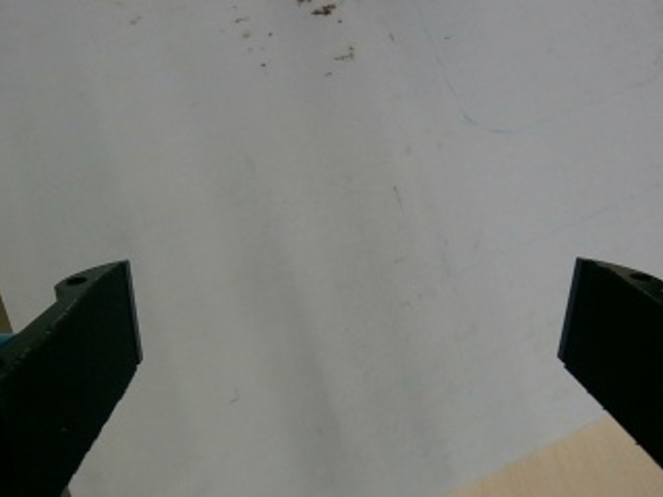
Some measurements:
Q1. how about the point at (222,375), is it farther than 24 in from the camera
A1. No

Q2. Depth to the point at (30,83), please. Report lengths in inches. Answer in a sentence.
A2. The distance from the camera to the point at (30,83) is 9.9 in.

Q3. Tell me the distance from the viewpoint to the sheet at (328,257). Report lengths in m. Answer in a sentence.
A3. The depth of the sheet at (328,257) is 0.276 m.

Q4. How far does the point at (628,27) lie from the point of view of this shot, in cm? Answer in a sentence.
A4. Relative to the camera, the point at (628,27) sits at a depth of 33.7 cm.

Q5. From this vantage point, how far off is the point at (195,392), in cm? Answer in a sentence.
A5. From where the picture was taken, the point at (195,392) is about 25.2 cm away.

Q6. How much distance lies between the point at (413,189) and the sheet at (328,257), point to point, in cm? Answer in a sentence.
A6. The segment joining the point at (413,189) and the sheet at (328,257) has a length of 7.1 cm.

